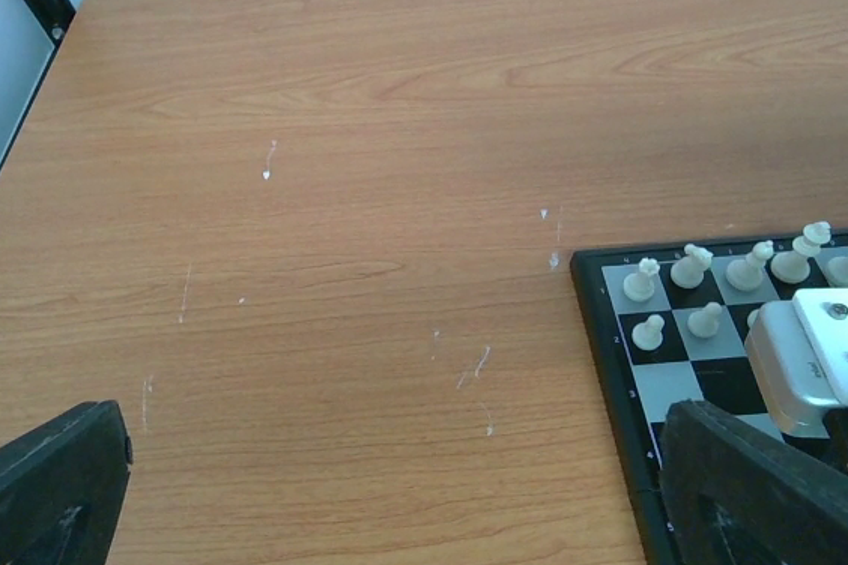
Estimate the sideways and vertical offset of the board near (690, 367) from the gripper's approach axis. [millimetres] 162 right; 132 down
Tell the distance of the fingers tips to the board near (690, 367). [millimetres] 280
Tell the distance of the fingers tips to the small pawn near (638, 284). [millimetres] 284
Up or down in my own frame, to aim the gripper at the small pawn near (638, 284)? down
